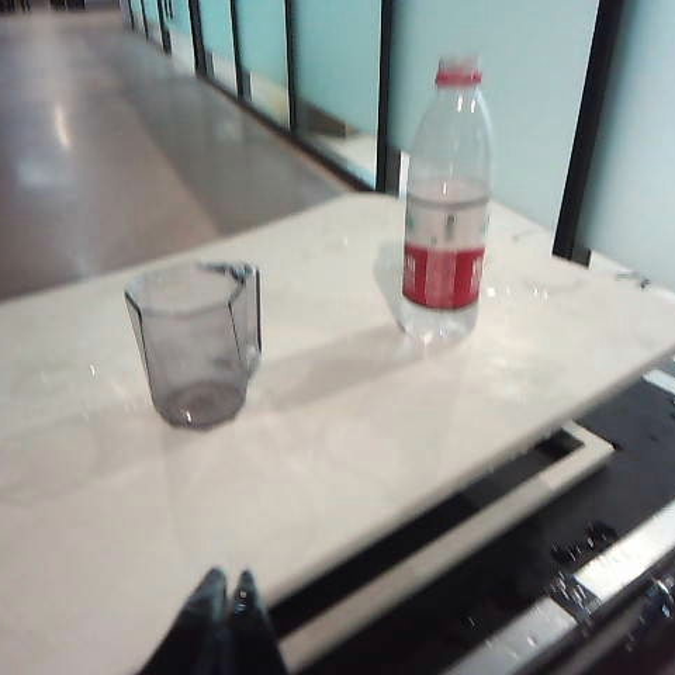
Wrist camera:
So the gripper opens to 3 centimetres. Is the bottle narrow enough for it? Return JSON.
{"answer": false}
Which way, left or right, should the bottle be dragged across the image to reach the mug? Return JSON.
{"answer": "left"}
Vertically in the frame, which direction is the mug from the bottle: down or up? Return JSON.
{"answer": "down"}
